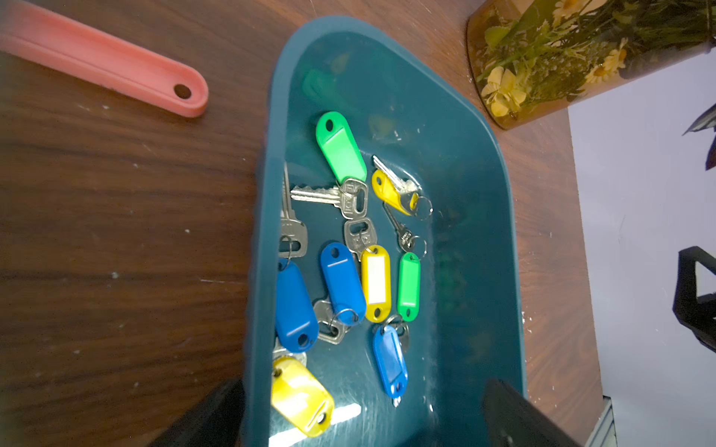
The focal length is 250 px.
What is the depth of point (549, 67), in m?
0.267
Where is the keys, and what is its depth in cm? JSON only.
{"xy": [349, 278], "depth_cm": 15.6}
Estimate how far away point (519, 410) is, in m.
0.073
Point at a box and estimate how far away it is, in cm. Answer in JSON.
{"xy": [457, 174], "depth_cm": 18.8}
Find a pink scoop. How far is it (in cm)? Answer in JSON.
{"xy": [104, 58], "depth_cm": 10.0}
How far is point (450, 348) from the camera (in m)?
0.190
